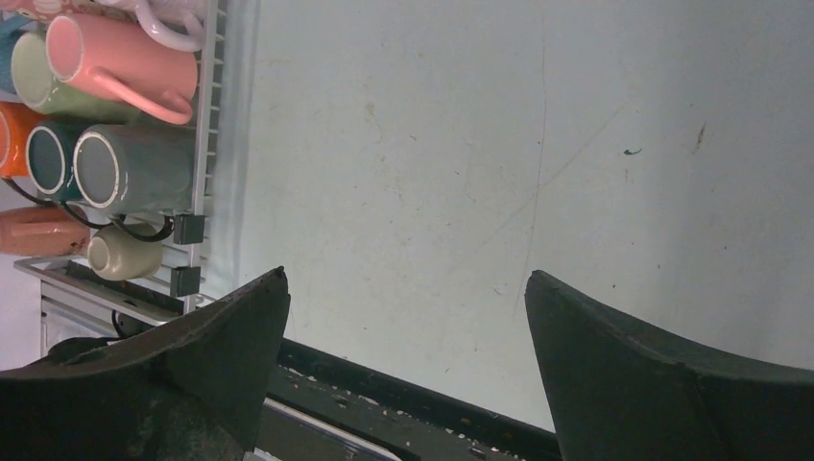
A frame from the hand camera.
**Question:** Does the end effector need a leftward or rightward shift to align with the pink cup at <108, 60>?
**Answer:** left

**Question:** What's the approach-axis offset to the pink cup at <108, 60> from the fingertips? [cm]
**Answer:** 26.9

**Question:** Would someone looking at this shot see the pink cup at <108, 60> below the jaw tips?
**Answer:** no

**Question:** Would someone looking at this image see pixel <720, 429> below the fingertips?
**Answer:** yes

